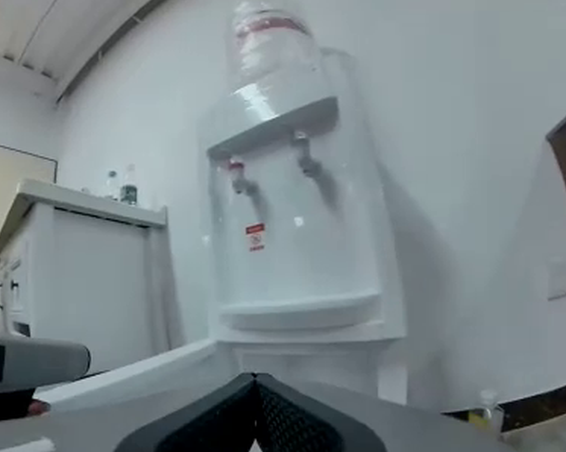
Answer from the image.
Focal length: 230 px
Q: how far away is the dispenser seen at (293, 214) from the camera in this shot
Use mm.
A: 350
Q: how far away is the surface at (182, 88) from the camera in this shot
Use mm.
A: 885
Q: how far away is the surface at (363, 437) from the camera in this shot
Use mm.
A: 49
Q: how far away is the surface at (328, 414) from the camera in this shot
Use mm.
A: 62
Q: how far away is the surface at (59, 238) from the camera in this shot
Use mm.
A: 441
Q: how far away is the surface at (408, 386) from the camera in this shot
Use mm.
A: 445
